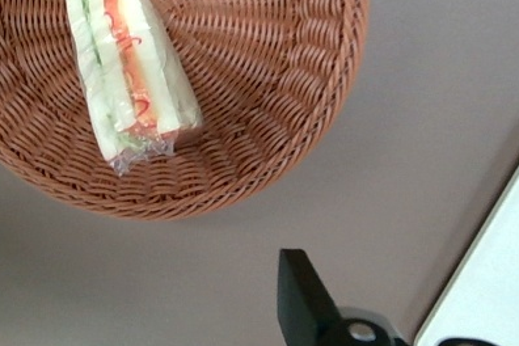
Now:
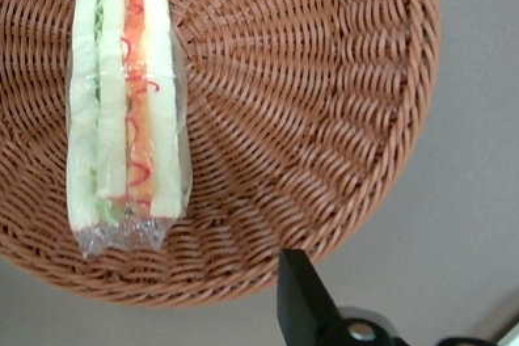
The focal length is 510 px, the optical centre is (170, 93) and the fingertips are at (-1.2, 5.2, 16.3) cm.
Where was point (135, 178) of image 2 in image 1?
[140, 110]
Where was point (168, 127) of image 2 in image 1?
[154, 66]
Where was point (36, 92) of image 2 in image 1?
[64, 77]
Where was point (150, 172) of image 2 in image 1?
[148, 102]
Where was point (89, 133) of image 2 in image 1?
[99, 89]
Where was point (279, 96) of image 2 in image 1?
[254, 16]
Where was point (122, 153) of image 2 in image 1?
[126, 96]
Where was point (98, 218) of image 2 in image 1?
[122, 146]
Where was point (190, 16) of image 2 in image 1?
out of view
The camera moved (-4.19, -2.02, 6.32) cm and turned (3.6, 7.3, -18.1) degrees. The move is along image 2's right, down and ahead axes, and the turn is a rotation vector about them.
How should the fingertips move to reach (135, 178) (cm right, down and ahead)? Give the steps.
Match in image 1: (140, 110)
Lens distortion: small
With the camera's turn undone = (140, 110) rotated by (-3.6, -7.3, 18.1) degrees = (66, 122)
Shift in x = 66 - 135 = -69 px
Pixels from centre = 66 - 170 = -104 px
Depth = (focal length × move right - pixels from centre × move ahead) / shift = (510 × (-4.19) - (-104) × 6.32) / (-69) = (-2136.9 - (-657.28)) / (-69) = -1479.62 / (-69) = 21.4 cm
Right of the camera = (x - centre x) × depth / focal length = (135 - 170) × 21.4 / 510 = -1.5 cm
Down from the camera = (y - centre y) × depth / focal length = (178 - 93) × 21.4 / 510 = 3.6 cm
From the fingertips = (right, down, depth) - fingertips = (-1.5, 3.6, 21.4) - (-1.2, 5.2, 16.3) = (-0.3, -1.6, 5.1) cm
If I closed now, would that point be between the fingertips? no
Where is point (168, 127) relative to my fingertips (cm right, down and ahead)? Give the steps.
Match in image 1: (154, 66)
Lens distortion: small
With the camera's turn undone = (154, 66) rotated by (-3.6, -7.3, 18.1) degrees = (94, 84)
Shift in x = 94 - 168 = -74 px
Pixels from centre = 94 - 170 = -76 px
Depth = (focal length × move right - pixels from centre × move ahead) / shift = (510 × (-4.19) - (-76) × 6.32) / (-74) = (-2136.9 - (-480.32)) / (-74) = -1656.58 / (-74) = 22.4 cm
Right of the camera = (x - centre x) × depth / focal length = (168 - 170) × 22.4 / 510 = -0.1 cm
Down from the camera = (y - centre y) × depth / focal length = (127 - 93) × 22.4 / 510 = 1.5 cm
From the fingertips = (right, down, depth) - fingertips = (-0.1, 1.5, 22.4) - (-1.2, 5.2, 16.3) = (1.1, -3.7, 6.1) cm
If I closed now, would that point be between the fingertips? no
